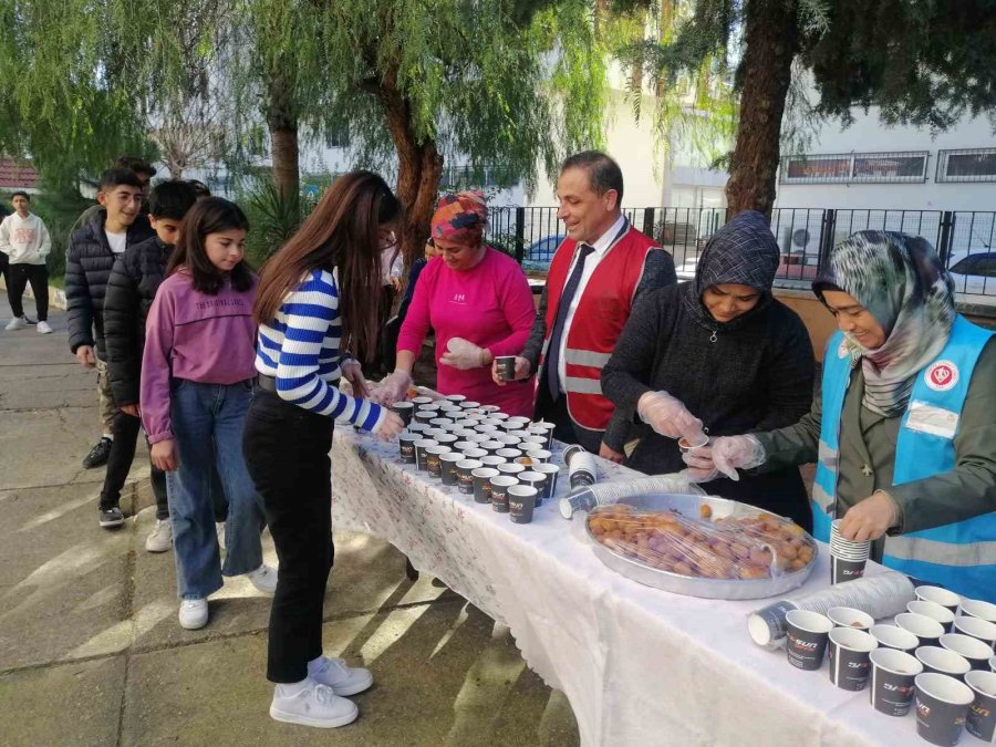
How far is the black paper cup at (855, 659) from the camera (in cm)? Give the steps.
Endpoints: (852, 627), (852, 691)
True span ≈ 10.4 cm
Span in the image = 691 − 627 = 64 px
Focal length ≈ 720 px
Distance from the camera = focal length × true span / span in the image = 720 × 10.4 / 64 = 117.0 cm
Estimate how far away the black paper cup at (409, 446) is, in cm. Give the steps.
Endpoints: (410, 432), (410, 463)
True span ≈ 10.0 cm
Span in the image = 463 − 432 = 31 px
Distance from the camera = focal length × true span / span in the image = 720 × 10.0 / 31 = 232.3 cm
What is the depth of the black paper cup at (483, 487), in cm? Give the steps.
Endpoints: (485, 467), (485, 503)
True span ≈ 10.0 cm
Span in the image = 503 − 467 = 36 px
Distance from the camera = focal length × true span / span in the image = 720 × 10.0 / 36 = 200.0 cm
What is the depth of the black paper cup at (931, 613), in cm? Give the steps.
Endpoints: (908, 602), (952, 625)
True span ≈ 9.2 cm
Span in the image = √((952 − 908)² + (625 − 602)²) = 50 px
Distance from the camera = focal length × true span / span in the image = 720 × 9.2 / 50 = 132.5 cm
